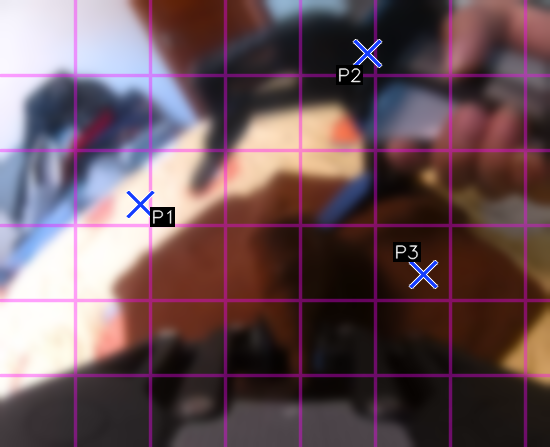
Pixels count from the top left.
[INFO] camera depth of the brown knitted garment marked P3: 17 cm
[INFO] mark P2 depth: 14 cm
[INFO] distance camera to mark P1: 53 cm
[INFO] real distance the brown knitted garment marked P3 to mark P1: 49 cm
